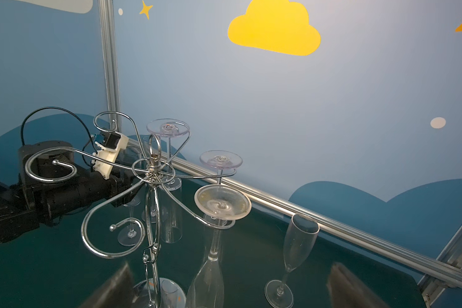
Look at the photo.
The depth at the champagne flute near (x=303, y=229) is 42.9 cm.
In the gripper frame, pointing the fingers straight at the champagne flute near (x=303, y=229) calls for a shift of 16.0 cm right and 23.2 cm down.
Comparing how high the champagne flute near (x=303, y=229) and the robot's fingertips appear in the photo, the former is higher.
